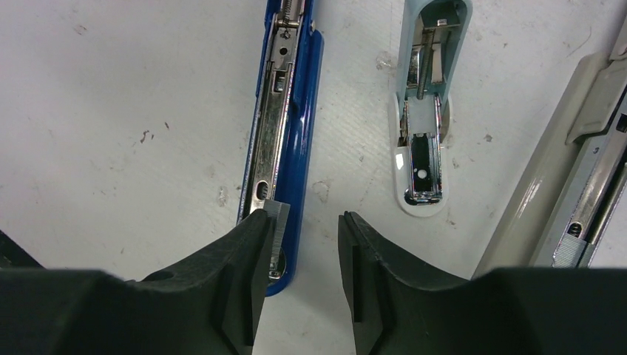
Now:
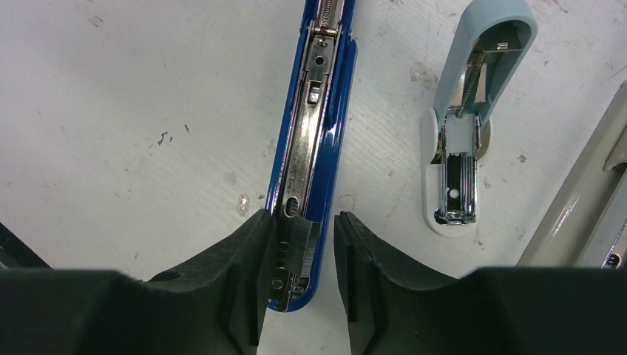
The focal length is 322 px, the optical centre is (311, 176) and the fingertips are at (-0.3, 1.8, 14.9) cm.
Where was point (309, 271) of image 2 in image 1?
[280, 251]
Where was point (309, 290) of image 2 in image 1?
[285, 274]
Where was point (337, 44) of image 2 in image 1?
[299, 34]
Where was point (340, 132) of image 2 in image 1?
[309, 120]
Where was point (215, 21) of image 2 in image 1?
[190, 24]
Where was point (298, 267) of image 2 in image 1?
[269, 248]
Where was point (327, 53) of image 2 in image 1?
[291, 44]
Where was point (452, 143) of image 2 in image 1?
[415, 124]
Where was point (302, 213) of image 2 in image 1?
[271, 195]
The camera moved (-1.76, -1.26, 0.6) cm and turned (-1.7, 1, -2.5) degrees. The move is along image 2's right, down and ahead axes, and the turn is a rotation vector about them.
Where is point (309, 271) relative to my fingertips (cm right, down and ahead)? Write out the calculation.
Same point in image 1: (280, 251)
Lens distortion: small
With the camera's turn undone = (280, 251) rotated by (1.7, -1, 2.5) degrees = (272, 240)
Parallax in x = 272 - 309 = -37 px
Pixels from centre = 272 - 311 = -39 px
Depth = (focal length * move right - pixels from centre * move ahead) / parallax = (322 * (-1.76) - (-39) * 0.6) / (-37) = (-566.72 - (-23.4)) / (-37) = -543.32 / (-37) = 14.7 cm
Right of the camera = (x - centre x) * depth / focal length = (309 - 311) * 14.7 / 322 = -0.1 cm
Down from the camera = (y - centre y) * depth / focal length = (271 - 176) * 14.7 / 322 = 4.3 cm
Offset = (right, down, depth) - fingertips = (-0.1, 4.3, 14.7) - (-0.3, 1.8, 14.9) = (0.2, 2.5, -0.2) cm
Between the fingers? maybe
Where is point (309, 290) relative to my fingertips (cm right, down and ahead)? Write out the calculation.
Same point in image 1: (285, 274)
Lens distortion: small
With the camera's turn undone = (285, 274) rotated by (1.7, -1, 2.5) degrees = (276, 262)
Parallax in x = 276 - 309 = -33 px
Pixels from centre = 276 - 311 = -35 px
Depth = (focal length * move right - pixels from centre * move ahead) / parallax = (322 * (-1.76) - (-35) * 0.6) / (-33) = (-566.72 - (-21)) / (-33) = -545.72 / (-33) = 16.5 cm
Right of the camera = (x - centre x) * depth / focal length = (309 - 311) * 16.5 / 322 = -0.1 cm
Down from the camera = (y - centre y) * depth / focal length = (290 - 176) * 16.5 / 322 = 5.8 cm
Offset = (right, down, depth) - fingertips = (-0.1, 5.8, 16.5) - (-0.3, 1.8, 14.9) = (0.2, 4.0, 1.6) cm
Between the fingers? no
